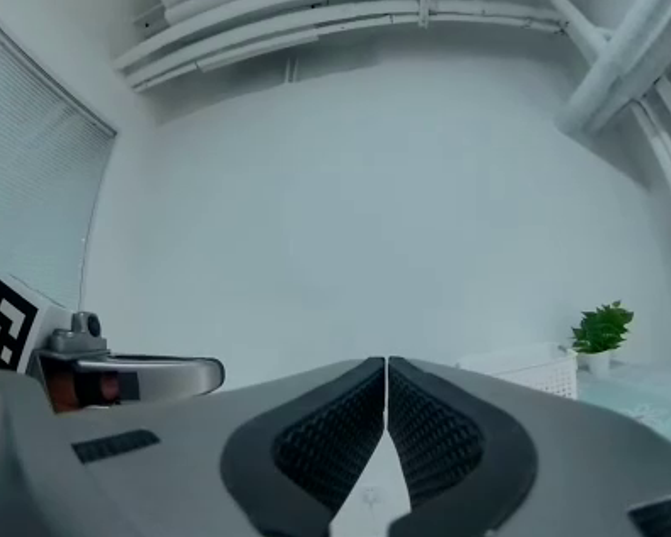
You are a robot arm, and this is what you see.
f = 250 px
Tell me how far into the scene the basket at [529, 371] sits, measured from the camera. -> 566 millimetres
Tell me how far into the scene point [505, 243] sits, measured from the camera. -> 991 millimetres
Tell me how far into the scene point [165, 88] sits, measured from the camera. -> 1765 millimetres
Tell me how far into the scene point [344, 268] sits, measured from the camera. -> 1153 millimetres
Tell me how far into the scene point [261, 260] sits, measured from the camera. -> 1258 millimetres
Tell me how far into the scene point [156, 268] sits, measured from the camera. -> 1418 millimetres
